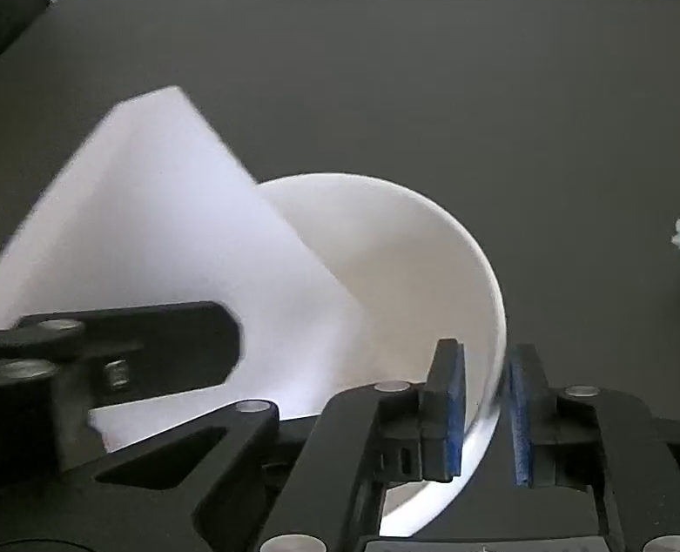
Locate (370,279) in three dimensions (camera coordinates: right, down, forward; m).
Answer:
(0.008, 0.001, 0.179)

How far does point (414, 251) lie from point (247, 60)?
24.6 centimetres

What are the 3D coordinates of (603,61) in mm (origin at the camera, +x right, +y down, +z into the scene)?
(127, -107, 284)

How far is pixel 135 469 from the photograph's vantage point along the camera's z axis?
0.081 meters

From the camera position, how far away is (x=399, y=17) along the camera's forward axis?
1.169 feet

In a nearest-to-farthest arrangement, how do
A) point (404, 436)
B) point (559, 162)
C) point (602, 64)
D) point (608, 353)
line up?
1. point (404, 436)
2. point (608, 353)
3. point (559, 162)
4. point (602, 64)

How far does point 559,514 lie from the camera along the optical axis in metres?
0.170

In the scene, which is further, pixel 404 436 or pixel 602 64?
pixel 602 64

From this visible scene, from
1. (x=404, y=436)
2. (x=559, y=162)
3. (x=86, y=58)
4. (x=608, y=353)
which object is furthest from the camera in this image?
(x=86, y=58)

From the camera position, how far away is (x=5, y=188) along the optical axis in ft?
1.205

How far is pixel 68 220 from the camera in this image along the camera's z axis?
0.418 ft

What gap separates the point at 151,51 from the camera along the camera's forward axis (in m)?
0.417

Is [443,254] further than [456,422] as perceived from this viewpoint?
Yes

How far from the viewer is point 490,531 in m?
0.174

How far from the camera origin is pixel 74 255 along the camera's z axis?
0.419 feet

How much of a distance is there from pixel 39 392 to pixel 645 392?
172 mm

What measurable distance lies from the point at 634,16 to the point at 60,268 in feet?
1.025

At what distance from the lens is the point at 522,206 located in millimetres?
243

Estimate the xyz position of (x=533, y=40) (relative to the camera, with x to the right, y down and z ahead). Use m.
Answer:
(0.098, -0.124, 0.309)

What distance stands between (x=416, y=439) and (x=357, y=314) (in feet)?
0.276

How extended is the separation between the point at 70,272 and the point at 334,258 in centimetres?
7.8

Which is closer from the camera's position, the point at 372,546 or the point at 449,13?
the point at 372,546

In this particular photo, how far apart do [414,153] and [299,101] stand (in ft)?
0.268
